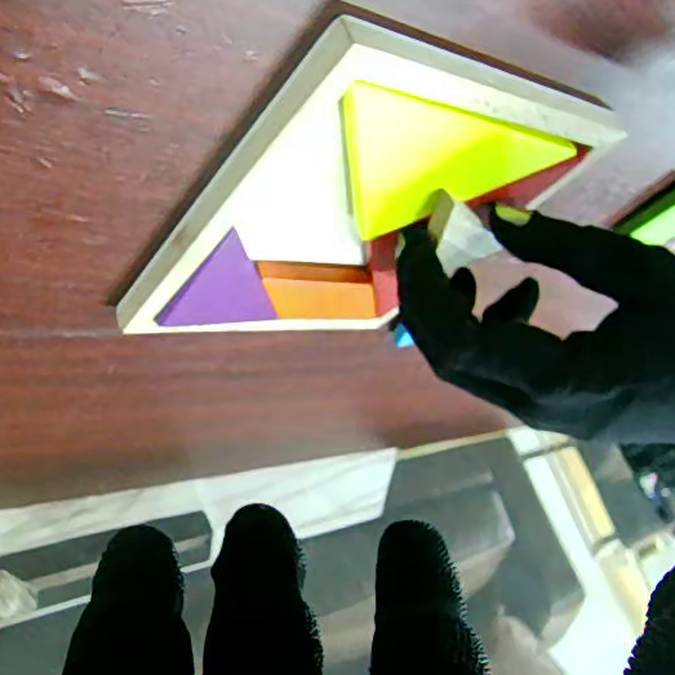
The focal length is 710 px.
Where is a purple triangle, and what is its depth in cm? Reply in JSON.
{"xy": [223, 297], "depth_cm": 31.6}
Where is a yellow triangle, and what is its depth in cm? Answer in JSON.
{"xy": [423, 146], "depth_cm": 25.8}
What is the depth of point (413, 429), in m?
0.782
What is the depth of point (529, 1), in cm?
21.4
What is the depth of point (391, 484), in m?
0.865
